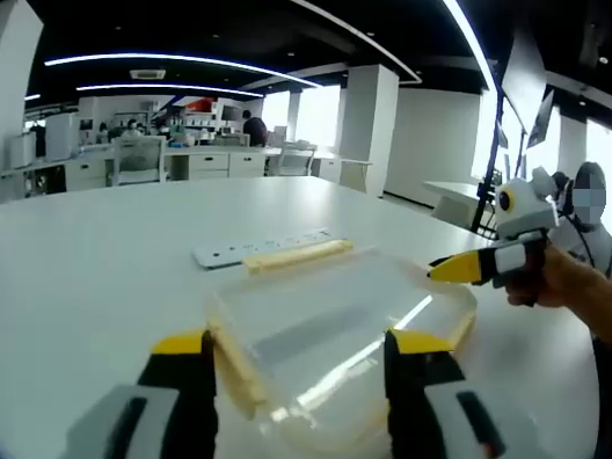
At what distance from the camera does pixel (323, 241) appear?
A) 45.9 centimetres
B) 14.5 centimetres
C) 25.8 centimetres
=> A
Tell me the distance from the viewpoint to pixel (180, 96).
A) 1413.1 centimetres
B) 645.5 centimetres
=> B
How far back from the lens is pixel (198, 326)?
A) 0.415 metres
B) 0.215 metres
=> B
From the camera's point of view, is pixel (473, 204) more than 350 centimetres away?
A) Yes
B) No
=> B
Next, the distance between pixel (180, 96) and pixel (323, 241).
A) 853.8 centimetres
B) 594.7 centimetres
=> A
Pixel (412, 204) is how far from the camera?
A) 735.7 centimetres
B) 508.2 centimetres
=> B
